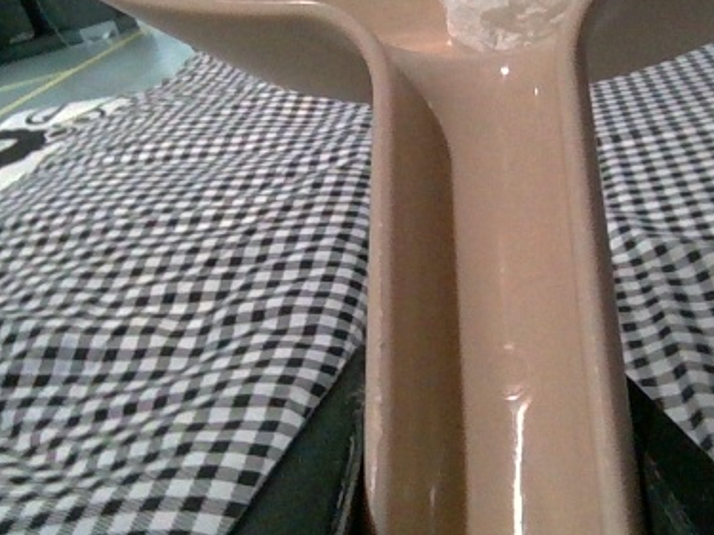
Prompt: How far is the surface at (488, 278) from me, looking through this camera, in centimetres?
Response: Approximately 10.2 cm

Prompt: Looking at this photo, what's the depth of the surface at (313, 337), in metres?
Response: Approximately 0.505 m

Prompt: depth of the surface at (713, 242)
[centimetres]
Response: Approximately 56.2 cm

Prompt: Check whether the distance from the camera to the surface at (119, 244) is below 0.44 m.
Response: No

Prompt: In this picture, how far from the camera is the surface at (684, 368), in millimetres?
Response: Approximately 441 mm

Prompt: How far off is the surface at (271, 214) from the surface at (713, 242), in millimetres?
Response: Approximately 371 mm

